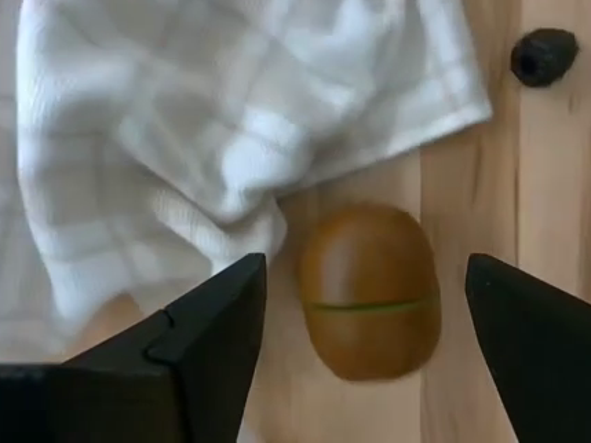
- which one's actually smaller, the kiwi or the berry?
- the berry
- In comparison with the berry, is the kiwi positioned left or right in the photo?
- left
- In the wrist camera image, does the berry need to be moved right or left to be at the cloth at (167, 112)?
- left
